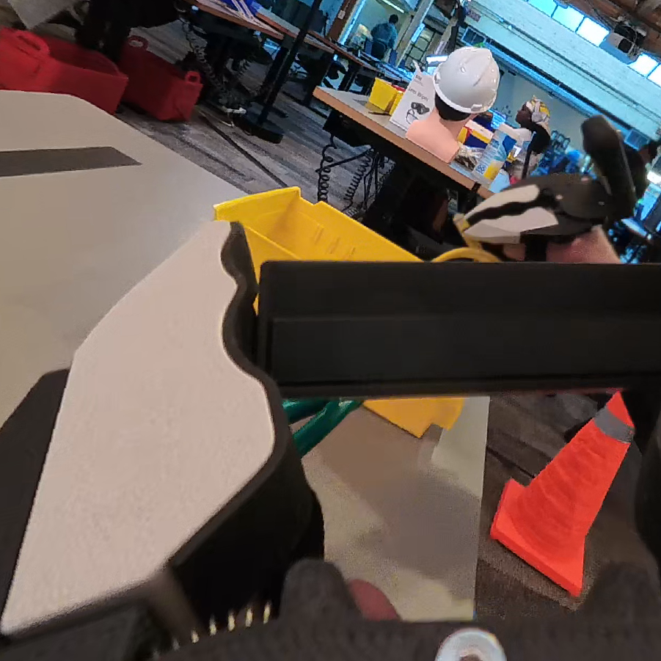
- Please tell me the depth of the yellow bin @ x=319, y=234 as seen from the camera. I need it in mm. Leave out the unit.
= 755
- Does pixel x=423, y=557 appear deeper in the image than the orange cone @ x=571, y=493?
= no
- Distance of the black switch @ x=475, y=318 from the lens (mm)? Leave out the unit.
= 115
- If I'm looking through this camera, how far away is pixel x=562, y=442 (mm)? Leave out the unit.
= 2382
